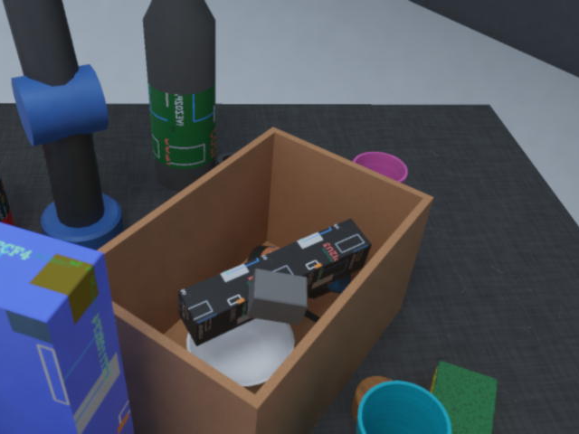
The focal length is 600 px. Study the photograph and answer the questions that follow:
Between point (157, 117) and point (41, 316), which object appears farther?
point (157, 117)

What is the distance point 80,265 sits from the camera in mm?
338

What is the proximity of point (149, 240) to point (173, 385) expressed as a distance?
147 millimetres

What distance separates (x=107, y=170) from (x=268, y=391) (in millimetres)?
554

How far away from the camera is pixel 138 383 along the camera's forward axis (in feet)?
1.675

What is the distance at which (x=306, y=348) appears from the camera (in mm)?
455

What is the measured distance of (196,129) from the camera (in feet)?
2.611

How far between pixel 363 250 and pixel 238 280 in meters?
0.133

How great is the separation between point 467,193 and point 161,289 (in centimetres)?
50.2

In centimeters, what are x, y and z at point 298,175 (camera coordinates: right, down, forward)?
(1.0, -4.7, 69.4)

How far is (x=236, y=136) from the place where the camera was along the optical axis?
975mm

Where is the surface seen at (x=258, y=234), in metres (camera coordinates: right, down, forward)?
(-0.039, 0.022, 0.758)

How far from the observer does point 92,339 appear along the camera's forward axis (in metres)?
0.363

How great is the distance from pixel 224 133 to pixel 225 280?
1.519 feet

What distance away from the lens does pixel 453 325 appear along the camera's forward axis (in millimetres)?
707

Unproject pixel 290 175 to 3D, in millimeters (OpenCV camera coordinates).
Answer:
(1, -48, 701)

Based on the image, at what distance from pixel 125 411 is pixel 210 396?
0.209 ft

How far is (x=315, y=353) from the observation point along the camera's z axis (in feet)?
1.576

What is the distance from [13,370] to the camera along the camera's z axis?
35.1 cm

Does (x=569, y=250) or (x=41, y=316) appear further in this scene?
(x=569, y=250)
